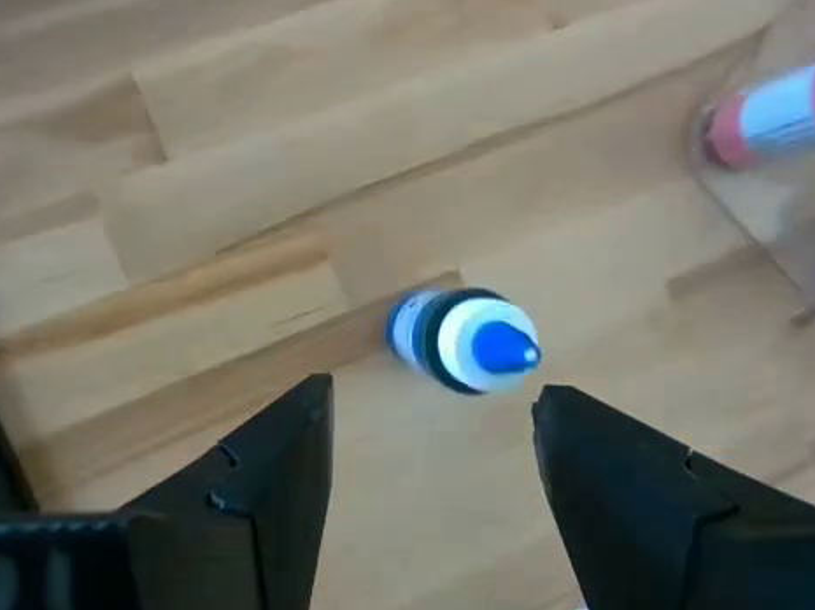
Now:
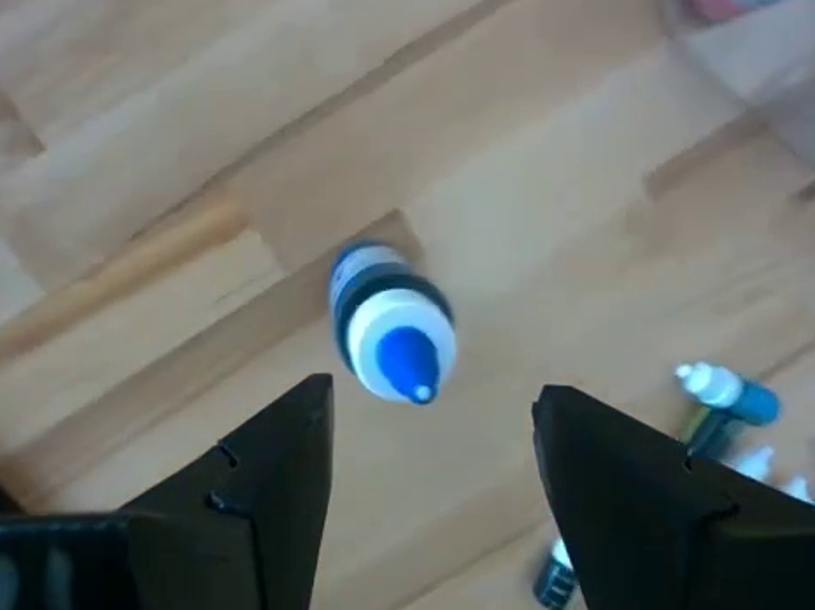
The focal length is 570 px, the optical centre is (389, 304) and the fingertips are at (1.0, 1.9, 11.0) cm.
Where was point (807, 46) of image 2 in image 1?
[799, 200]
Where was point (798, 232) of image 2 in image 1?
[793, 354]
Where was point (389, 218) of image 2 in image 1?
[449, 276]
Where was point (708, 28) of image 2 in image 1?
[724, 172]
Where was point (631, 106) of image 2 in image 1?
[659, 220]
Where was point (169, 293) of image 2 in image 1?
[239, 307]
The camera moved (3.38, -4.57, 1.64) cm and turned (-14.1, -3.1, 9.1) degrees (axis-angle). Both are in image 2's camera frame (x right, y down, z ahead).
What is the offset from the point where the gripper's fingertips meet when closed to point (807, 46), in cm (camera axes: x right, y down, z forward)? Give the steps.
In image 1: (799, 200)
Lens distortion: small
With the camera's turn undone = (799, 200) rotated by (14.1, 3.1, -9.1) degrees = (855, -42)
Disparity in y = -42 − 46 = -88 px
Pixels from centre = -42 − 304 = -346 px
Depth = (focal length × move down − pixels from centre × move ahead) / disparity = (570 × (-4.57) − (-346) × 1.64) / (-88) = (-2604.9 − (-567.44)) / (-88) = -2037.46 / (-88) = 23.2 cm
Right of the camera ≈ 17.3 cm
Down from the camera ≈ -10.6 cm
From the fingertips = (right, down, depth) − fingertips = (17.3, -10.6, 23.2) − (1.0, 1.9, 11.0) = (16.3, -12.5, 12.2) cm
Between the fingers? no
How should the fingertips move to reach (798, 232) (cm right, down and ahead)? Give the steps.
In image 1: (793, 354)
Lens distortion: small
With the camera's turn undone = (793, 354) rotated by (14.1, 3.1, -9.1) degrees = (843, 141)
Disparity in y = 141 − 232 = -91 px
Pixels from centre = 141 − 304 = -163 px
Depth = (focal length × move down − pixels from centre × move ahead) / disparity = (570 × (-4.57) − (-163) × 1.64) / (-91) = (-2604.9 − (-267.32)) / (-91) = -2337.58 / (-91) = 25.7 cm
Right of the camera ≈ 18.7 cm
Down from the camera ≈ -3.3 cm
From the fingertips = (right, down, depth) − fingertips = (18.7, -3.3, 25.7) − (1.0, 1.9, 11.0) = (17.7, -5.2, 14.7) cm
Between the fingers? no
